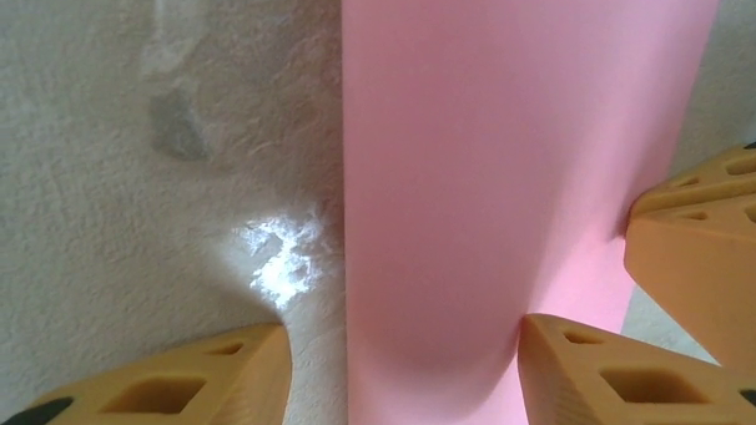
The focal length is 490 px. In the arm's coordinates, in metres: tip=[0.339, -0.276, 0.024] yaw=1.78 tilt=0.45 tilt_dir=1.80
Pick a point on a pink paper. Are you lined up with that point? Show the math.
Pink paper: at (530, 4)
Spot straight below the gripper: (387, 320)
Error right in the picture ≈ 0.025 m
Error up in the picture ≈ 0.060 m
Picture right, in the arm's axes = (cos(yaw), sin(yaw)) = (cos(1.78), sin(1.78)) = (-0.208, 0.978)
Picture up, in the arm's axes = (-sin(yaw), cos(yaw)) = (-0.978, -0.208)
Move = error right × picture right + error up × picture up = 0.025 × (-0.208, 0.978) + 0.060 × (-0.978, -0.208) = (-0.064, 0.012) m
New position = tip + move = (0.339, -0.276) + (-0.064, 0.012) = (0.275, -0.264) m
Length of the move = √((-0.064)² + 0.012²) = 0.065 m
Lined up (within 0.02 m)? 0.065 ≥ 0.02, so no
